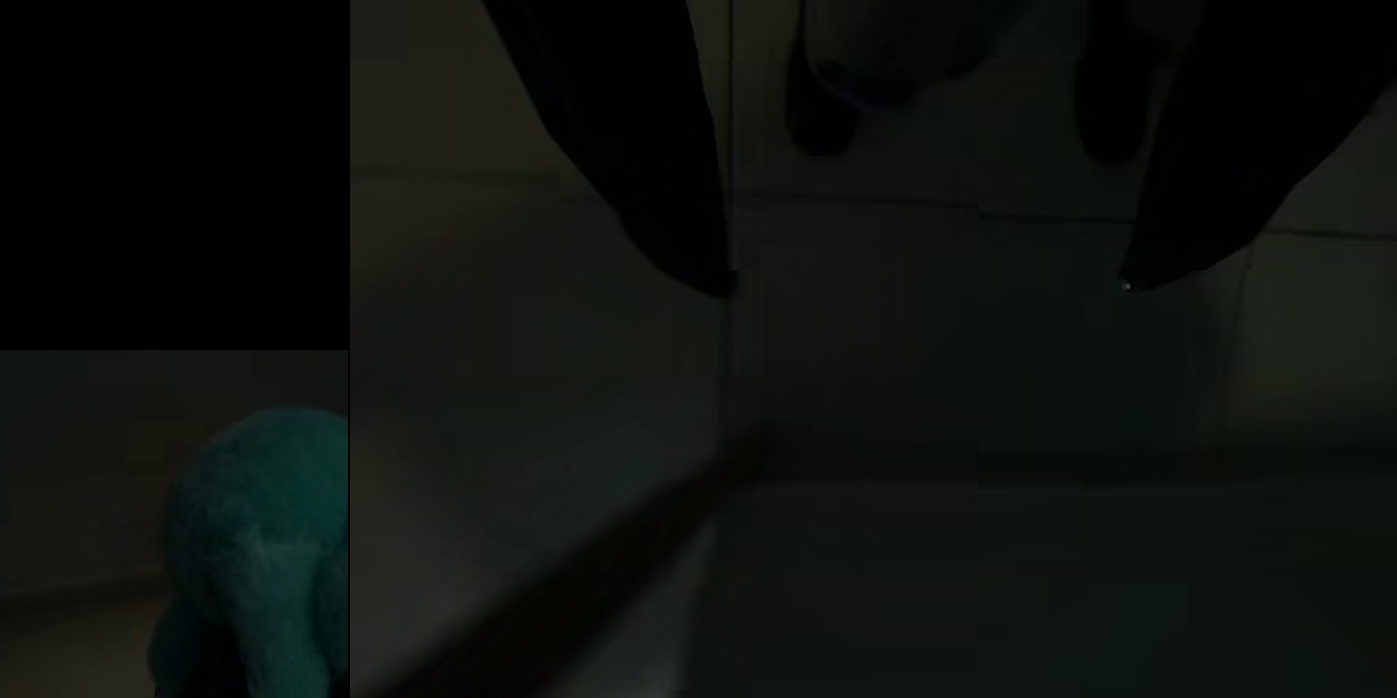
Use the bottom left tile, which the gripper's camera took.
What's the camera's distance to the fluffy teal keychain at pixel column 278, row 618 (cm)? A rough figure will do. 7 centimetres.
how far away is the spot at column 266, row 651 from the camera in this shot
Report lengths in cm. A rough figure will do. 7 centimetres.
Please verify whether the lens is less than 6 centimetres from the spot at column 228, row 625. No.
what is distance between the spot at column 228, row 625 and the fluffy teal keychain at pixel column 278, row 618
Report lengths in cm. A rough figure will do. 1 centimetre.
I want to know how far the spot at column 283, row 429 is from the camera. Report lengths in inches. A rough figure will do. 4 inches.
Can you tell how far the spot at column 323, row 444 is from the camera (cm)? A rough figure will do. 9 centimetres.
